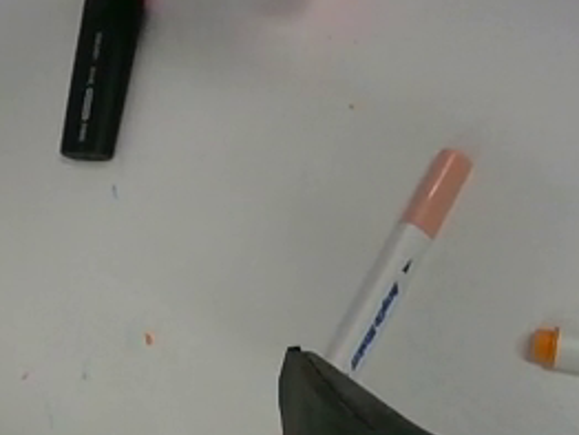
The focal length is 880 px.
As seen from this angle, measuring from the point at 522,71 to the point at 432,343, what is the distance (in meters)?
0.10

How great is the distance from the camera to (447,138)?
1.068 ft

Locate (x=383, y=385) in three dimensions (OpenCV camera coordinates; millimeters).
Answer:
(31, 57, 303)

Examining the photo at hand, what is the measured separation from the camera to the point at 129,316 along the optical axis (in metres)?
0.33

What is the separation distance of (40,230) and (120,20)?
94 millimetres

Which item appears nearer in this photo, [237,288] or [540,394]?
[540,394]

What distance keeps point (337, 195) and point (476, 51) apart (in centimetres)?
7.1

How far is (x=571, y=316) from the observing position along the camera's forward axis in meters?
0.30

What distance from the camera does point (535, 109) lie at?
0.32m

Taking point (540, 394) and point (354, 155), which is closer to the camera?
point (540, 394)

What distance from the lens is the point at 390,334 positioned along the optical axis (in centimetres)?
30.8

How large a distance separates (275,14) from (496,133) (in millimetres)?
100

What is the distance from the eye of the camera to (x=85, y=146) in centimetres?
35.2

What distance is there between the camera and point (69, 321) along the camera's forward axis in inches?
13.39

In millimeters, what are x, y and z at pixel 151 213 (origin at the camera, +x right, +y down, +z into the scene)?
(-55, -2, 346)

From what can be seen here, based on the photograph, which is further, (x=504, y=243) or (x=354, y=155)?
(x=354, y=155)

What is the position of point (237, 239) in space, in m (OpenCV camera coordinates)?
(-0.020, 0.008, 0.333)

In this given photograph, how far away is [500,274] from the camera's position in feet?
1.00

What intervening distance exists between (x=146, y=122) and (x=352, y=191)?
0.301 feet

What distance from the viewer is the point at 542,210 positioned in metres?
0.31

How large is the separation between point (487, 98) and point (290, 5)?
8.7 centimetres
